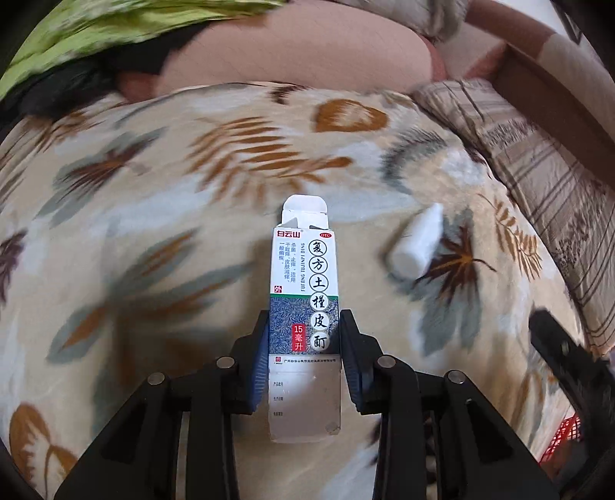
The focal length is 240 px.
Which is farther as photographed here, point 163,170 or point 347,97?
point 347,97

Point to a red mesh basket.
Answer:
(556, 441)

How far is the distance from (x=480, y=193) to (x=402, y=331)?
0.806ft

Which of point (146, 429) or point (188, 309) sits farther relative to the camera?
point (188, 309)

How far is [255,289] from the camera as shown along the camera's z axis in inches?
5.65

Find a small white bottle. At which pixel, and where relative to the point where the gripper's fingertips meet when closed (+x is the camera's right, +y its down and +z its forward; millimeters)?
(416, 243), offset (82, -44, 31)

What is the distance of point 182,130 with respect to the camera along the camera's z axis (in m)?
0.211

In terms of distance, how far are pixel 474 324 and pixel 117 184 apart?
34.0 cm

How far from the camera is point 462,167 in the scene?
0.281m

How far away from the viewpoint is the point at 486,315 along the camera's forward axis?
0.551ft

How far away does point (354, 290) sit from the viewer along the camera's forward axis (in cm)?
15.9

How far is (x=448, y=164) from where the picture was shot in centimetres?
27.8

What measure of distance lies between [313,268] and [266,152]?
149 mm

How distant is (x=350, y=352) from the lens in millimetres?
85

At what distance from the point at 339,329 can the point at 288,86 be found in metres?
0.402

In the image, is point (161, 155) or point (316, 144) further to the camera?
point (316, 144)

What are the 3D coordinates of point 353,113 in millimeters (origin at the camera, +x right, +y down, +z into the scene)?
(70, -215, 306)

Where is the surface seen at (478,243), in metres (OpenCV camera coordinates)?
(0.191, -0.014, 0.213)

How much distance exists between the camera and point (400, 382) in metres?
0.064

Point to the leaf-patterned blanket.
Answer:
(154, 231)
